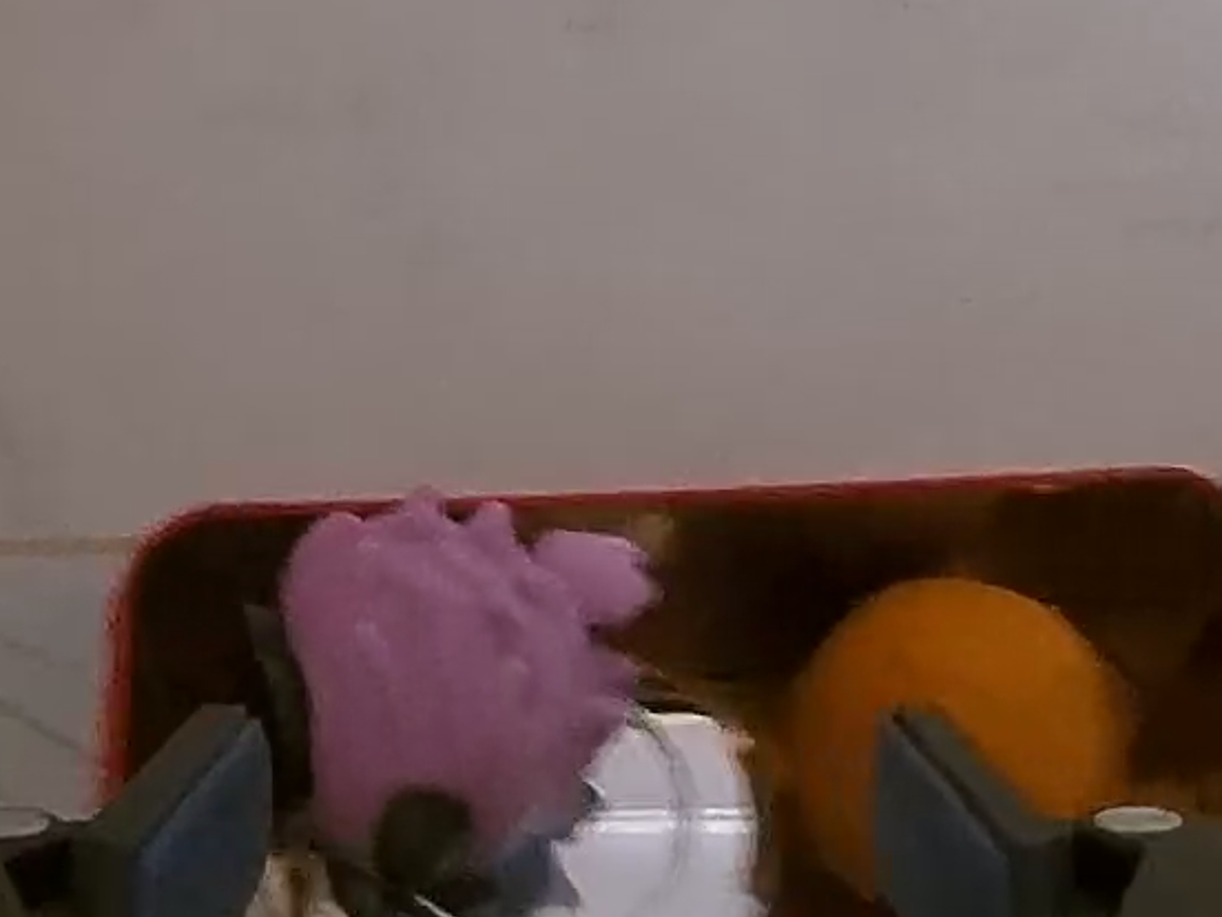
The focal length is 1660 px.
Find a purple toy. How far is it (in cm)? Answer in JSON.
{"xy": [450, 652], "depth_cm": 20.9}
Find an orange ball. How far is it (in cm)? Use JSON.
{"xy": [979, 652], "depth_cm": 23.7}
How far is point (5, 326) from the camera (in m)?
0.350
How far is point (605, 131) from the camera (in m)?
0.419
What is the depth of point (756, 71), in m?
0.444
